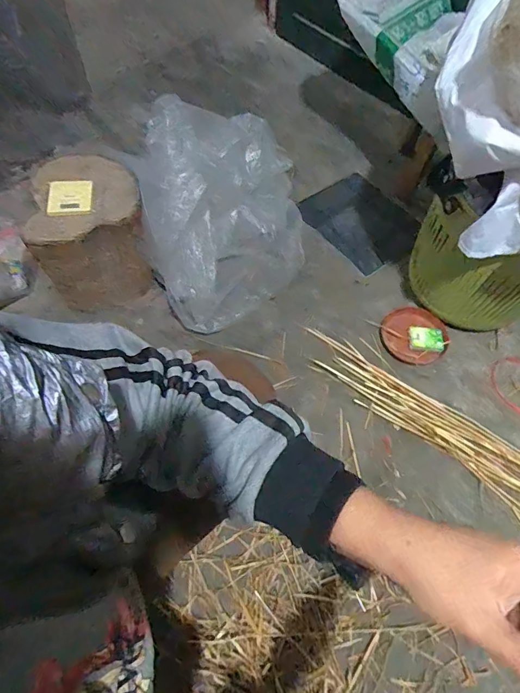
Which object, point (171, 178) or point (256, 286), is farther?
point (256, 286)

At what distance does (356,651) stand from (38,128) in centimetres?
134.5

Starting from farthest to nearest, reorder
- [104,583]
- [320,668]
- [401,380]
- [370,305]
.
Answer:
[370,305] → [401,380] → [320,668] → [104,583]

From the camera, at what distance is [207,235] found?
2.886 feet

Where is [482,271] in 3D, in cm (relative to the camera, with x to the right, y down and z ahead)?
(42.8, -14.5, 80.1)

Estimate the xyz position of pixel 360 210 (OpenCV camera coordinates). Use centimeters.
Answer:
(30.8, -41.8, 127.9)

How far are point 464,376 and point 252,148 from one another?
2.441 ft

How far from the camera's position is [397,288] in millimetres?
1063

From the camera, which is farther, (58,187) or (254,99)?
(254,99)

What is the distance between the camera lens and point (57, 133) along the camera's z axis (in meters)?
1.109

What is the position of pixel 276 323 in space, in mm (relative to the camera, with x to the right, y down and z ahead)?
(37, -53, 956)

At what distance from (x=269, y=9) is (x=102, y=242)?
163.9cm

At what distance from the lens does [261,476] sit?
11.88 inches

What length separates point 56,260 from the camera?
76.3cm

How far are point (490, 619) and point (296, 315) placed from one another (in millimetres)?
759

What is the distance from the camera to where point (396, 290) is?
1.061 m

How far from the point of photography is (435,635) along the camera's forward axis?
2.291 ft

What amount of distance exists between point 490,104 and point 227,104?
3.270 feet

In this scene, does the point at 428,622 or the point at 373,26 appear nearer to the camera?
the point at 428,622

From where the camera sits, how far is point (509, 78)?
51.7 cm

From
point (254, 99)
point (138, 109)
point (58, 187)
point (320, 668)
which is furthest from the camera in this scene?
point (254, 99)

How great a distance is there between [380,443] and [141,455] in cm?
64.1

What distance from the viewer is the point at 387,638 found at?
69.5cm
